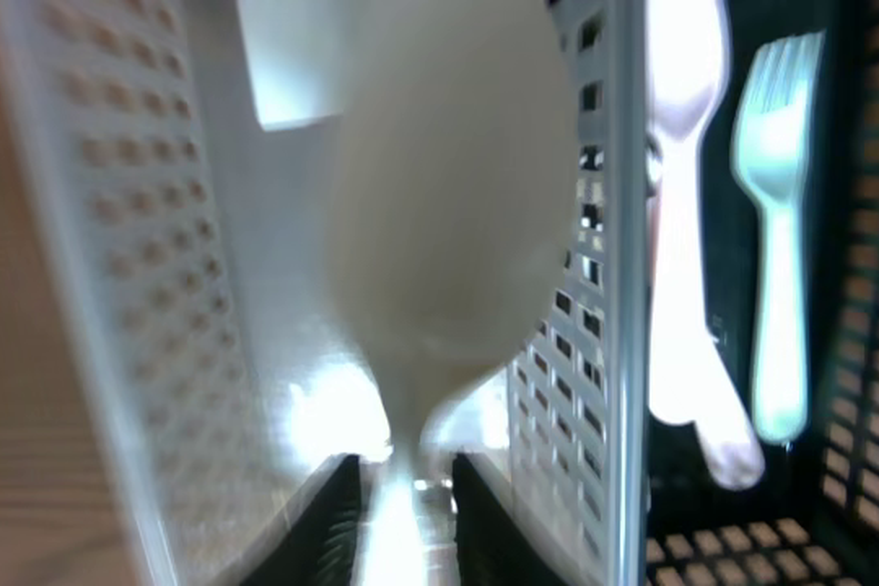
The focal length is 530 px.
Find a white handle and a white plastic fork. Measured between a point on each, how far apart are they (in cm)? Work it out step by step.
White handle: at (780, 341), depth ≈ 20.8 cm
White plastic fork: at (774, 119), depth ≈ 18.6 cm
Offset in the image plane ≈ 8.3 cm
Depth offset = 20.8 - 18.6 = 2.2 cm
Distance = sqrt(offset in the image plane^2 + depth offset^2) = sqrt(8.3^2 + 2.2^2) = 8.6 cm
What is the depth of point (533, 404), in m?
0.194
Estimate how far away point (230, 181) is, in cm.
19.4
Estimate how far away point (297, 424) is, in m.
0.219
